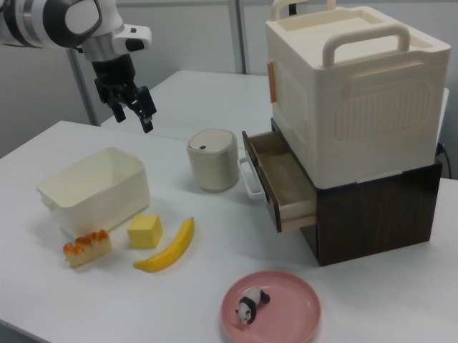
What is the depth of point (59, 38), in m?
0.69
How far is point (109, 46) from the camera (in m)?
0.79
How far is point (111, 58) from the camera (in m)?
0.82
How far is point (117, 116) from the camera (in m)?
0.95
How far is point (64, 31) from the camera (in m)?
0.68
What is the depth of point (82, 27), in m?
0.70
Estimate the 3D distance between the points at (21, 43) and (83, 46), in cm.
10.5
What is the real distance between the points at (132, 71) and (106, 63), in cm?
5.1
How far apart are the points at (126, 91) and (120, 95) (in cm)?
1.6
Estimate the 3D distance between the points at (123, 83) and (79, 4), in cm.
18.4
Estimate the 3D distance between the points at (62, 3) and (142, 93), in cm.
22.4
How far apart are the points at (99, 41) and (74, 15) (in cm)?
9.2
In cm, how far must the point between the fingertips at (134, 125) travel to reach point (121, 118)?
4.4
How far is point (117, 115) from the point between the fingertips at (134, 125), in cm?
4.7
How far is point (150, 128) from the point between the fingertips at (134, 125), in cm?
5.7
